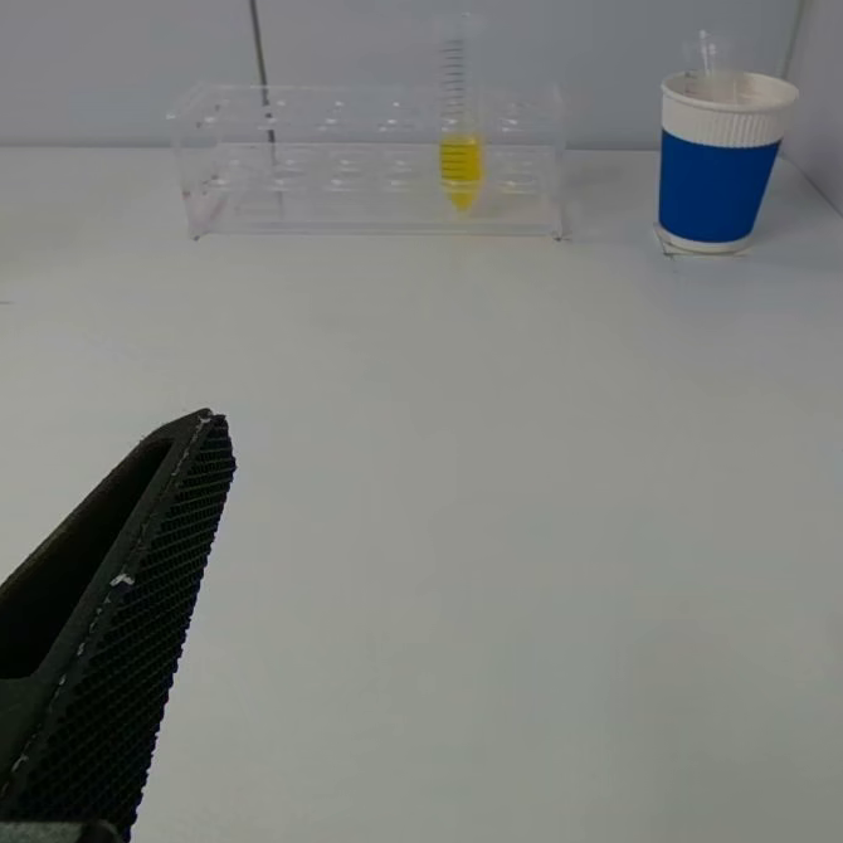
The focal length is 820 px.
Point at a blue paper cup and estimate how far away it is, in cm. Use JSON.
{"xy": [726, 107], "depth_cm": 44.1}
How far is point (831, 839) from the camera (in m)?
0.216
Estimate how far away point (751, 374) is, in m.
0.398
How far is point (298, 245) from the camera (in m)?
0.508
